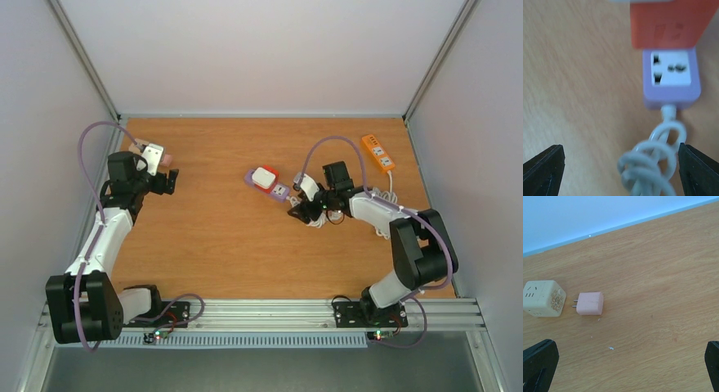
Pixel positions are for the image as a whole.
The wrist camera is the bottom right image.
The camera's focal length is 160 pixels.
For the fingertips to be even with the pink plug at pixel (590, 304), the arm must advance 0.183 meters.
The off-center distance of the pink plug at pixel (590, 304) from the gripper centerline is 0.078 meters to the left.
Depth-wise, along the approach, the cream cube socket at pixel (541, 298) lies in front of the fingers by 0.171 meters.
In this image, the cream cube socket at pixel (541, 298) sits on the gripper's left.
